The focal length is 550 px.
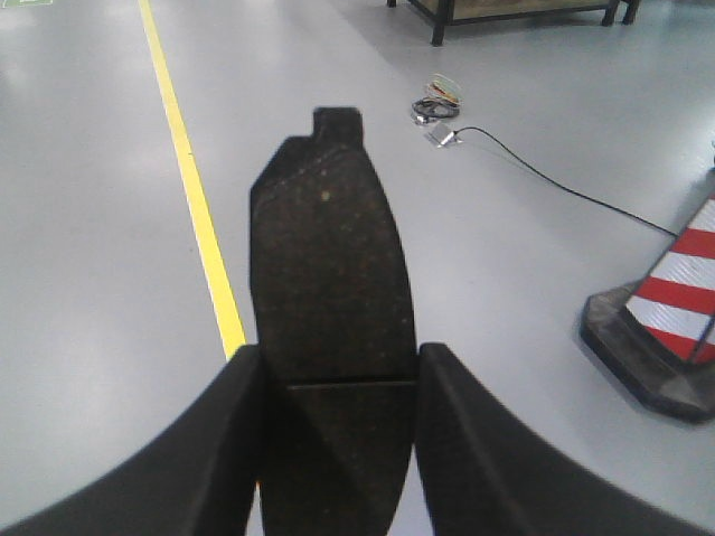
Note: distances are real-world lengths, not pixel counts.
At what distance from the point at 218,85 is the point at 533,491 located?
2.55m

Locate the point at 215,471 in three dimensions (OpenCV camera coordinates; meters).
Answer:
(-0.021, 0.029, 0.081)

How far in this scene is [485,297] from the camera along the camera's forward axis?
1.54 metres

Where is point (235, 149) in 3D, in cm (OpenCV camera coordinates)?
(-45.5, -44.3, 202.8)

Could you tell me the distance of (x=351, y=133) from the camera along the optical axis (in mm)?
122

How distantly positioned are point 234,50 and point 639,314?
7.236 ft

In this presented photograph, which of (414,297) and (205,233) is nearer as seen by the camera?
(414,297)

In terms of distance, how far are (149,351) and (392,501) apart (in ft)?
4.35

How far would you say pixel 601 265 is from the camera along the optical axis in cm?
165.7

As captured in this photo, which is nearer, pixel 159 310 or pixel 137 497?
pixel 137 497

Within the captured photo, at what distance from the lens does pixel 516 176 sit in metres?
1.98

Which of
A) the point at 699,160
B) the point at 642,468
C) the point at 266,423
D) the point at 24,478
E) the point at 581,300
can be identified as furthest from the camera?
the point at 699,160

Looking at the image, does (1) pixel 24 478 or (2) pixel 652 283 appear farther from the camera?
(2) pixel 652 283

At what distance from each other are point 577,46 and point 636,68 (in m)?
0.34

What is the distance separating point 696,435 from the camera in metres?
1.26

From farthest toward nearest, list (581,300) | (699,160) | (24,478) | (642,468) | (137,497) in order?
(699,160), (581,300), (642,468), (24,478), (137,497)

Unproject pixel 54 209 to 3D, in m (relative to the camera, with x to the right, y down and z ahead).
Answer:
(-0.958, -0.184, 1.723)

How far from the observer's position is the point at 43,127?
2.09 metres

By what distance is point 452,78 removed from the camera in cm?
256.8

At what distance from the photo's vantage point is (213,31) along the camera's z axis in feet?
9.36

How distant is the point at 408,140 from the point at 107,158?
3.662 feet

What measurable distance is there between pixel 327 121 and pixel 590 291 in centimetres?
159.9

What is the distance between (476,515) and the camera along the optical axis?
0.08 metres
